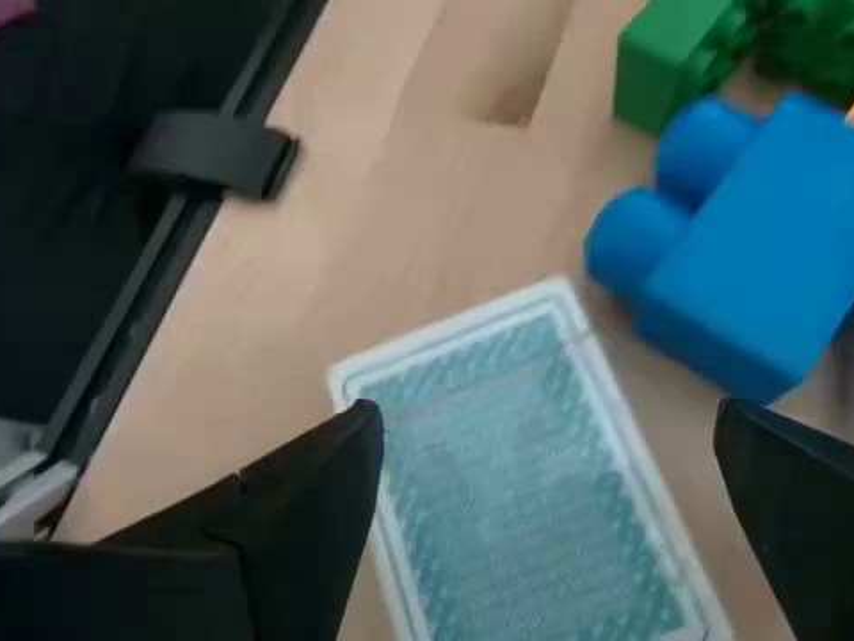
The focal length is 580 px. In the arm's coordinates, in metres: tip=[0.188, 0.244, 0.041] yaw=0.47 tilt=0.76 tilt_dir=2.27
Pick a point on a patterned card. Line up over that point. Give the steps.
Patterned card: at (516, 453)
Where the gripper would land: (568, 456)
Gap right in the picture ~ -0.013 m
Gap up in the picture ~ 0.001 m
Picture right, in the arm's axes = (cos(yaw), sin(yaw)) = (cos(0.47), sin(0.47)) = (0.892, 0.453)
Picture up, in the arm's axes = (-sin(yaw), cos(yaw)) = (-0.453, 0.892)
Move = gap right * picture right + gap up * picture up = -0.013 * (0.892, 0.453) + 0.001 * (-0.453, 0.892) = (-0.012, -0.005) m
New position = tip + move = (0.188, 0.244) + (-0.012, -0.005) = (0.176, 0.239) m
Distance to move = sqrt((-0.012)**2 + (-0.005)**2) = 0.013 m
Lined up before moving (within 0.02 m)? 0.013 < 0.02, so yes
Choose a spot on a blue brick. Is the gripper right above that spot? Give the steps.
Blue brick: at (765, 241)
Where the gripper would land: (568, 456)
Gap right in the picture ~ 0.048 m
Gap up in the picture ~ 0.042 m
Picture right, in the arm's axes = (cos(yaw), sin(yaw)) = (cos(0.47), sin(0.47)) = (0.892, 0.453)
Picture up, in the arm's axes = (-sin(yaw), cos(yaw)) = (-0.453, 0.892)
Move = gap right * picture right + gap up * picture up = 0.048 * (0.892, 0.453) + 0.042 * (-0.453, 0.892) = (0.024, 0.059) m
New position = tip + move = (0.188, 0.244) + (0.024, 0.059) = (0.212, 0.303) m
Distance to move = sqrt(0.024**2 + 0.059**2) = 0.064 m
Lined up (within 0.02 m)? 0.064 >= 0.02, so no
